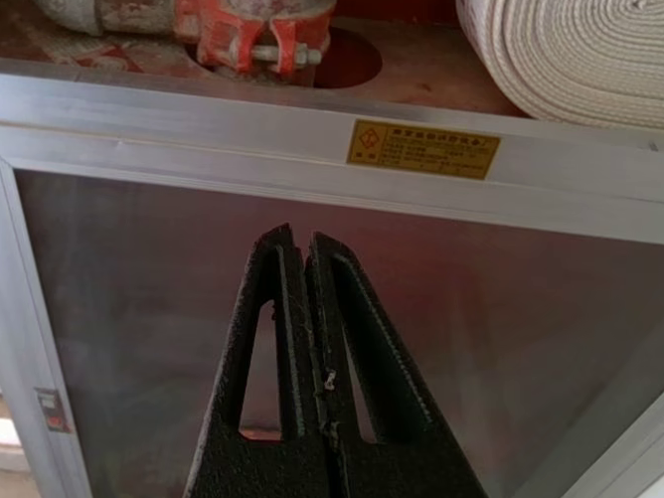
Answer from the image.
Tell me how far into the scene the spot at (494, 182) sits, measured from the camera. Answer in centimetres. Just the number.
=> 44.3
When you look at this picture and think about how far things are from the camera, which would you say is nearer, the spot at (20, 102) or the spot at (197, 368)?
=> spot at (20, 102)
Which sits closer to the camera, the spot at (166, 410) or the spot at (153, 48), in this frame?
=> spot at (153, 48)
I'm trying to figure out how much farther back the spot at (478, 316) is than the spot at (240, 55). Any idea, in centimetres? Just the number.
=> 12.3
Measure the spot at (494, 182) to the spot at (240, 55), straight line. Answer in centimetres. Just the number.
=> 18.5
